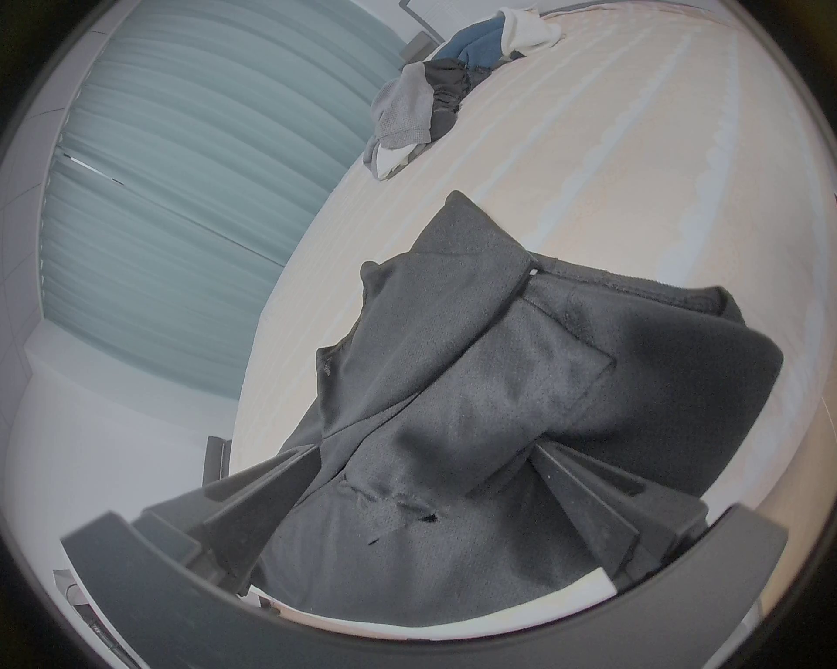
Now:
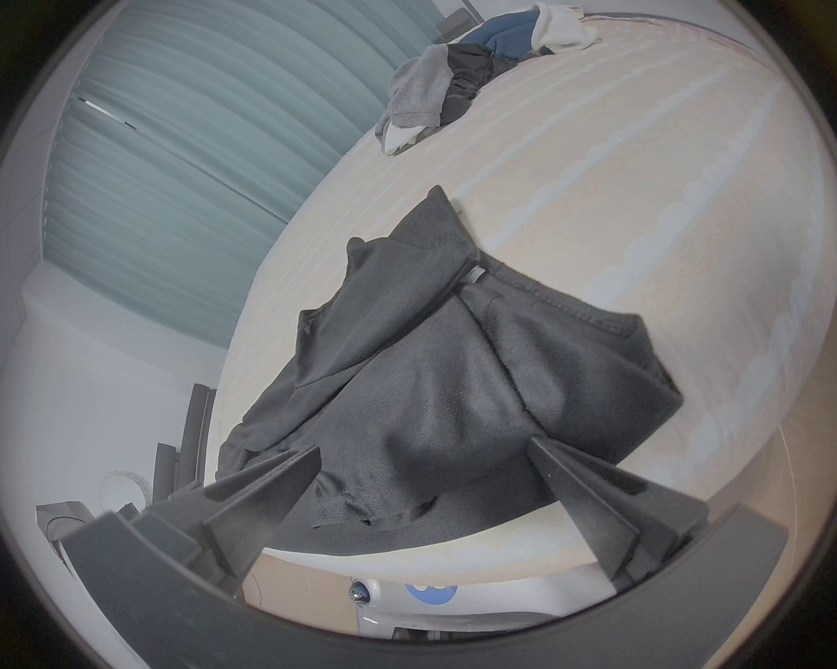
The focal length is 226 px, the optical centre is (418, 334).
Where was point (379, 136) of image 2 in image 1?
[368, 163]
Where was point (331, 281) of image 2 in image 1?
[345, 313]
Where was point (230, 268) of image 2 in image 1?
[232, 316]
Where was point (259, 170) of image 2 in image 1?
[249, 217]
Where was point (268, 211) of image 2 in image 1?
[263, 257]
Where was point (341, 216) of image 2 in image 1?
[343, 246]
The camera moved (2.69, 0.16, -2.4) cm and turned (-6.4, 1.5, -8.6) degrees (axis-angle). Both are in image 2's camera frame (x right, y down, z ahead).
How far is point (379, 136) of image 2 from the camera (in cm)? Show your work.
Match in image 1: (368, 163)
Lens distortion: too large to triangulate
Depth by eye ≈ 39.6 cm
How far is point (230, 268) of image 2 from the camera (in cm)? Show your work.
Match in image 1: (232, 316)
Lens distortion: too large to triangulate
Depth by eye ≈ 154.5 cm
